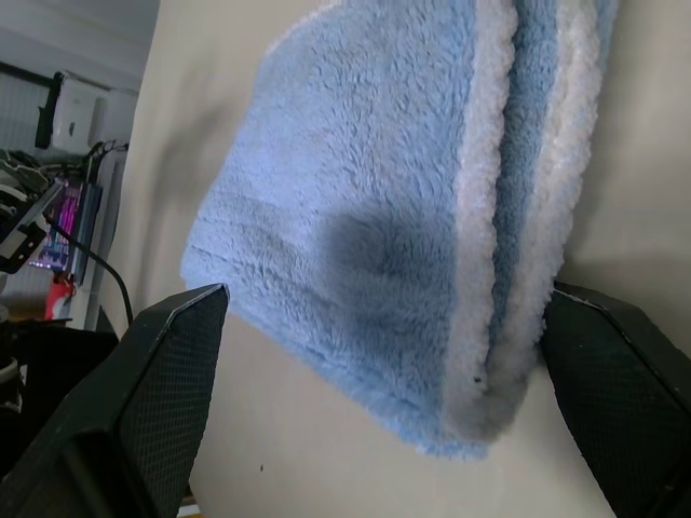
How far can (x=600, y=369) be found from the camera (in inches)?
2.78

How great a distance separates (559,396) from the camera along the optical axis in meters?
0.081

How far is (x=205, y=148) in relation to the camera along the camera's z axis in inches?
12.92

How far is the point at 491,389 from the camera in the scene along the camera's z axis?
0.084 metres

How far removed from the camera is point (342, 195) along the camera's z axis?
123mm

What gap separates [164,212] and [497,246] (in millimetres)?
377

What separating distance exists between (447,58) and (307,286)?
2.92 inches

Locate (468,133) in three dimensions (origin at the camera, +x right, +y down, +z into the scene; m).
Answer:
(0.026, -0.025, 0.086)

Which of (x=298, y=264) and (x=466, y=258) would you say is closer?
(x=466, y=258)

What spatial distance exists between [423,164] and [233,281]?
9.6 cm

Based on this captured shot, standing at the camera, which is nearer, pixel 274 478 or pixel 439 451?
pixel 439 451

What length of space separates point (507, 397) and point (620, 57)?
2.86 inches

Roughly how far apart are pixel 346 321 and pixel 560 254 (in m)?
0.056

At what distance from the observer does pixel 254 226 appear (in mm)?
164

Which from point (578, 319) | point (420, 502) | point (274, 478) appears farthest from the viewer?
point (274, 478)

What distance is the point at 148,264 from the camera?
1.413 feet

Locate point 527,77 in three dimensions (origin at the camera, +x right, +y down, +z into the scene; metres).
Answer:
(0.037, -0.036, 0.085)

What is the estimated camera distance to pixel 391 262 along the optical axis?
10.4cm

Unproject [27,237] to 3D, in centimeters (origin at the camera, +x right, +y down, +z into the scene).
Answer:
(-19.5, -1.2, 26.2)

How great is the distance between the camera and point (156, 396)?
0.212 ft

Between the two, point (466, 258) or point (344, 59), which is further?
point (344, 59)

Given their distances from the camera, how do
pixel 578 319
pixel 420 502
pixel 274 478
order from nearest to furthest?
pixel 578 319 → pixel 420 502 → pixel 274 478
